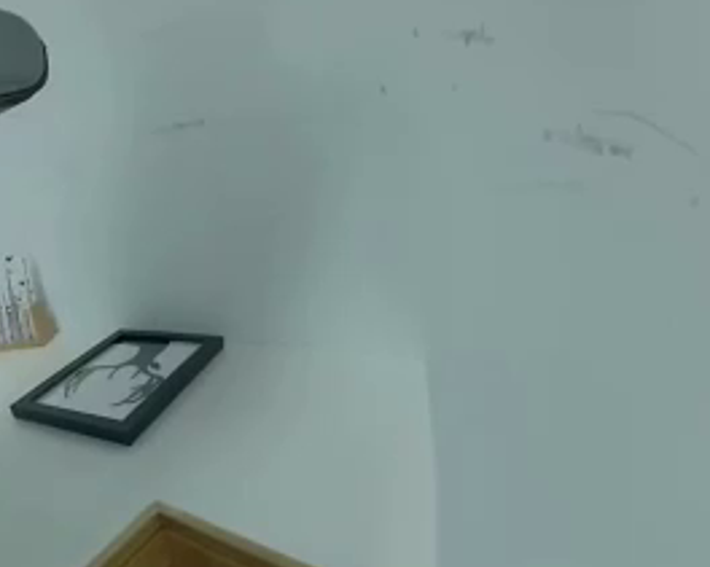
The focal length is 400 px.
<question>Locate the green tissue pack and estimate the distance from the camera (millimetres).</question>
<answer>I don't see any green tissue pack in this image.</answer>
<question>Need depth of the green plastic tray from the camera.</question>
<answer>I can't tell, because I don't see any green plastic tray.</answer>
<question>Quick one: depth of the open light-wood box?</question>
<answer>approx. 120 millimetres</answer>
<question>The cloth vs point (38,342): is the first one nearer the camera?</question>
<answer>The camera can't see the cloth from here.</answer>
